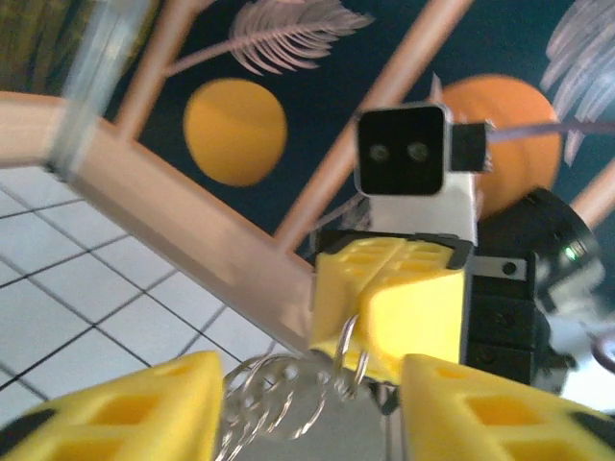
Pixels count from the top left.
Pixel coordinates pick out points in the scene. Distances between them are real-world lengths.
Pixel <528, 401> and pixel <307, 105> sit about 23.3 inches from each other.
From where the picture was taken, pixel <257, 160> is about 25.6 inches away.
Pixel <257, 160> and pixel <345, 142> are 6.0 inches apart.
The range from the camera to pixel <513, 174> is 22.7 inches.
